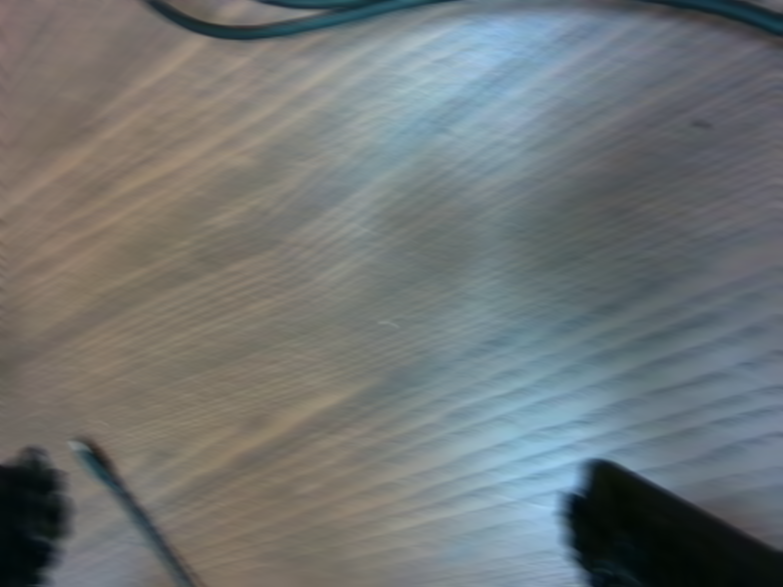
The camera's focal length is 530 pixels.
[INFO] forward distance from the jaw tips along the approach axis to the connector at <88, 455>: 7.0 inches
